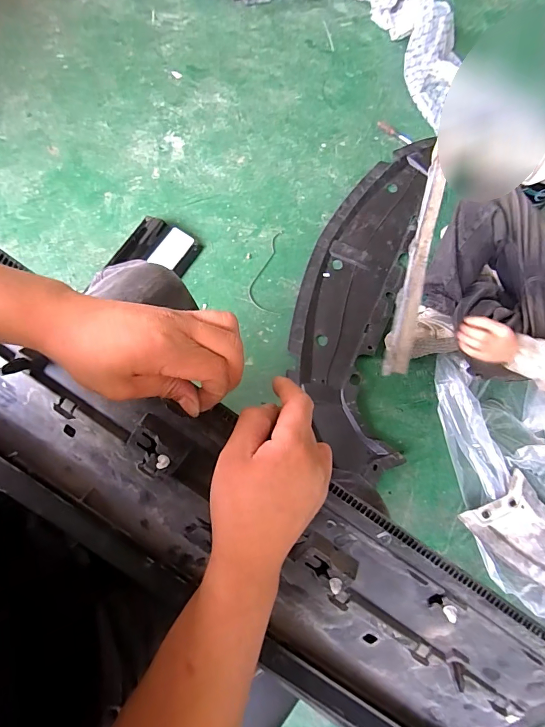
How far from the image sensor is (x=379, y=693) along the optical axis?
0.40 meters

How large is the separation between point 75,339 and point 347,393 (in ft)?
2.89

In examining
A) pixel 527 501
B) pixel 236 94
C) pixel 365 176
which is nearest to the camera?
pixel 527 501

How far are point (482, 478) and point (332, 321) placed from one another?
57.9 cm

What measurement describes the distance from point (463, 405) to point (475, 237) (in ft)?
1.52

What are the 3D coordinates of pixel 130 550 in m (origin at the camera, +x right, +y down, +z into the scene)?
(-0.139, 0.183, 0.376)

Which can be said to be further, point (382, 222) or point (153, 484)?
point (382, 222)

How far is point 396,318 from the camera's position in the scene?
858 millimetres

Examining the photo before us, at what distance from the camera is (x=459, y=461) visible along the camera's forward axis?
102.1 cm

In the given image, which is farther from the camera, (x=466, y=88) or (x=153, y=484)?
(x=466, y=88)

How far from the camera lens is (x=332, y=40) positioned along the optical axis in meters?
1.60

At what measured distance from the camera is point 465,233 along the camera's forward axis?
1074mm

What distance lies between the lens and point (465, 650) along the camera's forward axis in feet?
1.26

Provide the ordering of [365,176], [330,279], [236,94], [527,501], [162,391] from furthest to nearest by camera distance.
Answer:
[236,94] > [365,176] > [330,279] > [527,501] > [162,391]

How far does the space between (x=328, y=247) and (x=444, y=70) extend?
3.290ft

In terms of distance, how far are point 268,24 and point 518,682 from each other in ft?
7.14

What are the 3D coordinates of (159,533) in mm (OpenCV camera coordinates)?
(-117, 177, 398)

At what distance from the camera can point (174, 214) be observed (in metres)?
1.25

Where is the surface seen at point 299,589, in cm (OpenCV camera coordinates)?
(2.7, 22.8, 38.6)

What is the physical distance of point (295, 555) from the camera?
0.38 metres

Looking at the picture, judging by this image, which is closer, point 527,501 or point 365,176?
point 527,501

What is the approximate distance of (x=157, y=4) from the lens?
1672 millimetres

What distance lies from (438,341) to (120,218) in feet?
3.47
